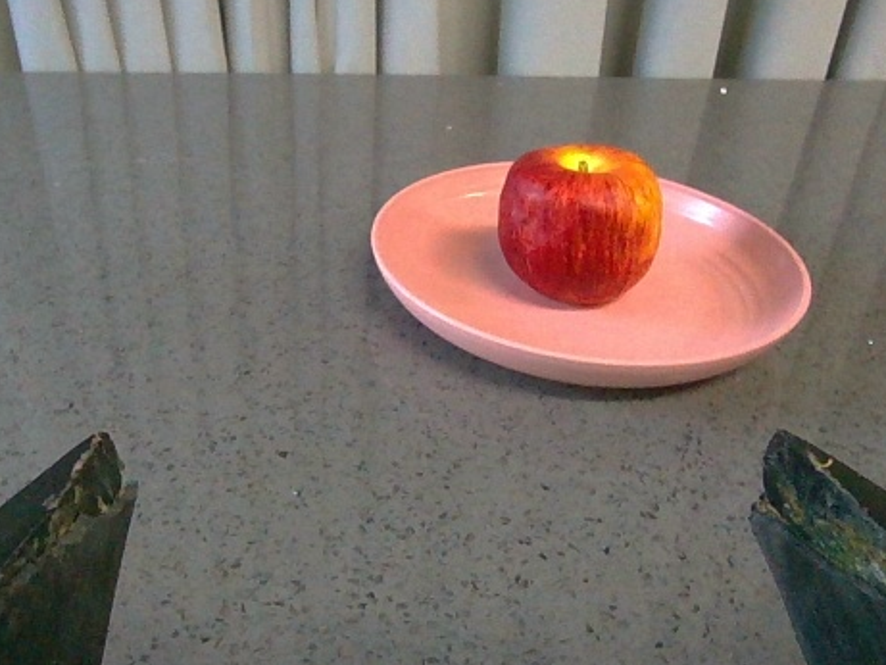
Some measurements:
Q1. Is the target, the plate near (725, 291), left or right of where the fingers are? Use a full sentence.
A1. The side of the gripper that the plate near (725, 291) is on is the right.

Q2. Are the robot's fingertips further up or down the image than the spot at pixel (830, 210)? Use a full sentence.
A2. In the image, the robot's fingertips appear further down.

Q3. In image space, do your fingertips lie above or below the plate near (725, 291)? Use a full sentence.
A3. In the picture, the fingertips are below the plate near (725, 291).

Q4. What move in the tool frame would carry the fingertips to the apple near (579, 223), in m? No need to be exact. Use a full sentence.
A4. In the gripper frame, the offset from the fingertips to the apple near (579, 223) is 0.08m right, 0.07m down and 0.21m forward.

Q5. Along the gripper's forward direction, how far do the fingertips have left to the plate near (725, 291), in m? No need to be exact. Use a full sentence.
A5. To be level with the plate near (725, 291), the gripper must still advance 0.23m.

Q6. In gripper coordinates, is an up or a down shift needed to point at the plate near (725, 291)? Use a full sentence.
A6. In the tool frame, pointing straight at the plate near (725, 291) requires the gripper to move down.

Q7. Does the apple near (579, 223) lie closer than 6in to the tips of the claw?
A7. no

